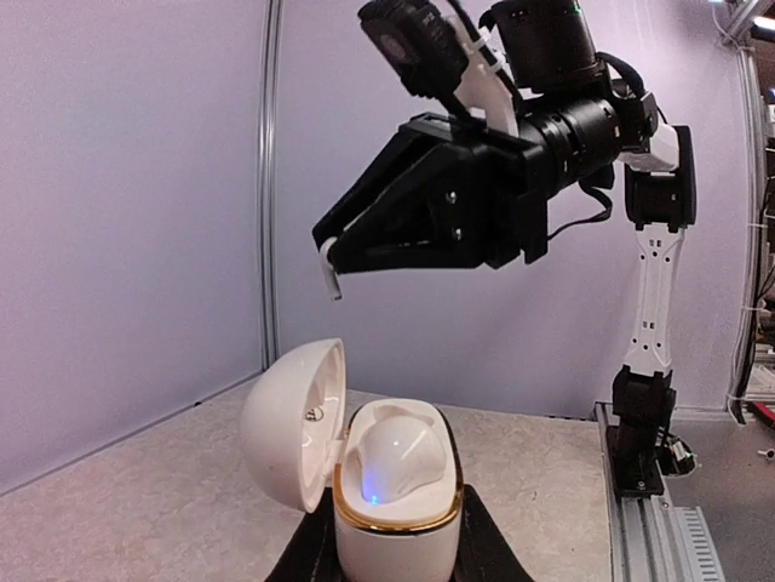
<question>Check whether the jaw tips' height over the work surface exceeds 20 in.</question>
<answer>No</answer>
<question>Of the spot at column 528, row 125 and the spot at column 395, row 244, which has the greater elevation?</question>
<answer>The spot at column 528, row 125</answer>
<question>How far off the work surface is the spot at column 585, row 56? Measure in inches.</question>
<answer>17.3 in</answer>
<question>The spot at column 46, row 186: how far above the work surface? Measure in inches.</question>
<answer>16.0 in</answer>
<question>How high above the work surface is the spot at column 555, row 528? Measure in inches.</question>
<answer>0.0 in</answer>
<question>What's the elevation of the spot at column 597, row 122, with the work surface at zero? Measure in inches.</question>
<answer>15.6 in</answer>
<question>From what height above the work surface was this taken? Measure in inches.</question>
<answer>12.9 in</answer>
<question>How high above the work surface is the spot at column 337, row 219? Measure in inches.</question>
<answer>13.0 in</answer>
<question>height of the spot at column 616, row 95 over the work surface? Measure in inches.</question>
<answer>16.6 in</answer>
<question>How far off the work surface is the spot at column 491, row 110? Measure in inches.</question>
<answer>15.2 in</answer>
